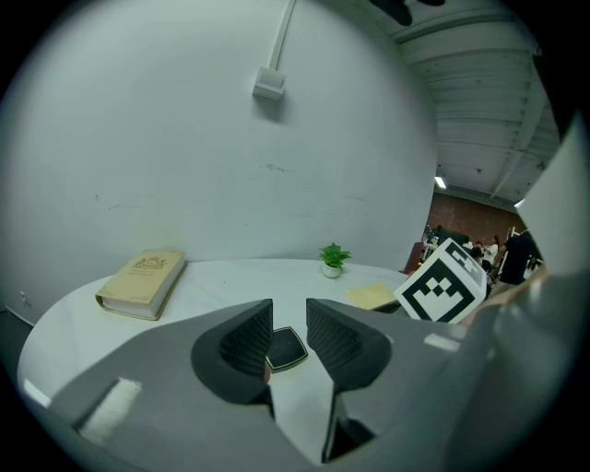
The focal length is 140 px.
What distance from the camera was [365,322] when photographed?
0.218ft

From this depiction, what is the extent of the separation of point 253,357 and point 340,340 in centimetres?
6.2

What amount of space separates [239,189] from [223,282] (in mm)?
271

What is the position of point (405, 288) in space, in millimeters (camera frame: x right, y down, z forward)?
(112, 54, 110)

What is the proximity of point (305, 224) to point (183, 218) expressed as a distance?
416 millimetres

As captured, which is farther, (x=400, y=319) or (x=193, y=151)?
(x=193, y=151)

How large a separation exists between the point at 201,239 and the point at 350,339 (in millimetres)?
453

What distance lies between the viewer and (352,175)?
57.1cm

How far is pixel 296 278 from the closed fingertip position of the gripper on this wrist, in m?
0.31

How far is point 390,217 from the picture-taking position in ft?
2.75

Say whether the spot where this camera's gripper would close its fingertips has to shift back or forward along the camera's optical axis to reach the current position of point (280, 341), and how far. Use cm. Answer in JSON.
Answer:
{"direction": "forward", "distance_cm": 8.5}

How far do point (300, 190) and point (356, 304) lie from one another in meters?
0.40

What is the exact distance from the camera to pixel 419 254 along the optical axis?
154.9cm

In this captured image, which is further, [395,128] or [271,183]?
[395,128]

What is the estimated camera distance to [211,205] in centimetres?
37.3

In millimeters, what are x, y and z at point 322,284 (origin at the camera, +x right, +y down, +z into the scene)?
(89, 152, 395)

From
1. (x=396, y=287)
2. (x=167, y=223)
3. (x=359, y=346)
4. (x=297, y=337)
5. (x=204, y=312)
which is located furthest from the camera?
(x=396, y=287)

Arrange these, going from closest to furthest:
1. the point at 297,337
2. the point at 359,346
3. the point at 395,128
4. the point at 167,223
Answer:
the point at 359,346, the point at 297,337, the point at 167,223, the point at 395,128

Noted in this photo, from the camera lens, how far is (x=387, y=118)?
1.867 feet

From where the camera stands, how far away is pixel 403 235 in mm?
1048

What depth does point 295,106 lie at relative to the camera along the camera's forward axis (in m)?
0.37

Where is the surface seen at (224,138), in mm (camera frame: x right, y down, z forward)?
(-192, -269, 326)

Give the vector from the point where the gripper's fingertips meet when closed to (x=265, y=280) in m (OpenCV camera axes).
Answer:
(-0.085, 0.080, 0.267)

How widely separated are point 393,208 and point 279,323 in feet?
3.23

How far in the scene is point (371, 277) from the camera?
0.45 metres

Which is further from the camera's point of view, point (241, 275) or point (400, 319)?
point (241, 275)

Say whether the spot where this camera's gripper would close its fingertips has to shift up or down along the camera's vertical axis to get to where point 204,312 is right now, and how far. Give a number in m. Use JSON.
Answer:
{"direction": "down", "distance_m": 0.110}
